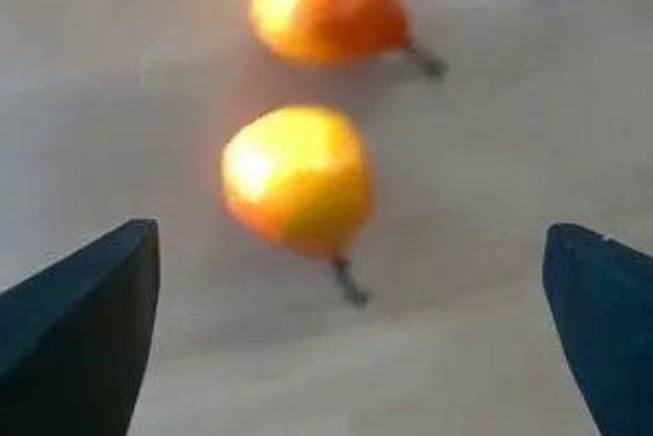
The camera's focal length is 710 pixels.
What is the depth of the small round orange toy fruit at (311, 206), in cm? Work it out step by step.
Actual size ≈ 3.0 cm
Edge pixels: (226, 206), (372, 206)
Size in pixels = 372 − 226 = 146 px
Depth = focal length × actual size / size in pixels = 710 × 3.0 / 146 = 14.6 cm
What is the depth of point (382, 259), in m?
0.170
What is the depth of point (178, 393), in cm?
16.6
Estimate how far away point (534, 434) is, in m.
0.180
